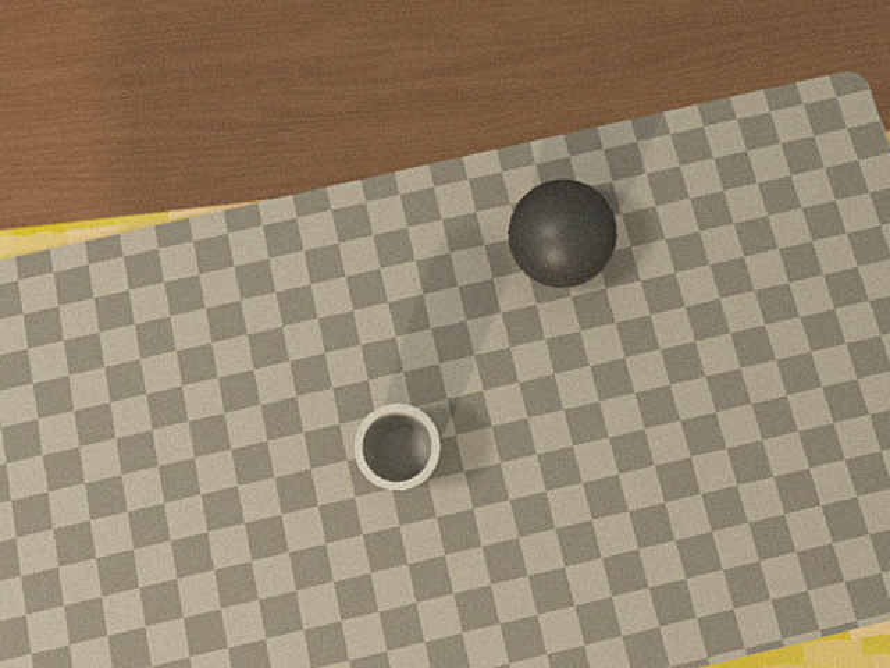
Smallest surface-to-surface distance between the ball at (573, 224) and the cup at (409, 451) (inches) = 4.2
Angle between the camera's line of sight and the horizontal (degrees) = 79
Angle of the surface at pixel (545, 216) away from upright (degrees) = 66
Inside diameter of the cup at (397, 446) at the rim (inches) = 1.6
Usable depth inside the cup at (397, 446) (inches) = 2.0
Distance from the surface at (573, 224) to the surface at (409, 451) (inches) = 6.8
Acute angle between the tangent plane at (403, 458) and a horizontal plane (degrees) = 0
